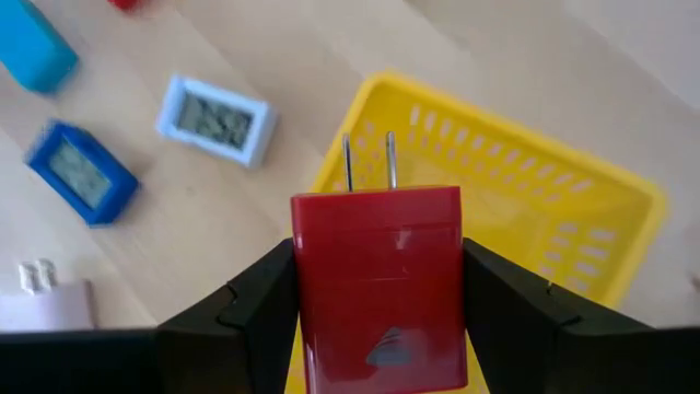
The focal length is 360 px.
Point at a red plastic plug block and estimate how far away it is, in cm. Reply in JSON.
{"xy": [377, 239], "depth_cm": 9.2}
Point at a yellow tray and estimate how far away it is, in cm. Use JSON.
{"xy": [562, 212], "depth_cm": 17.3}
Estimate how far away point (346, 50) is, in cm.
19.8
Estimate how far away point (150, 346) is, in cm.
3.6
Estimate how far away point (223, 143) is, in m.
0.196
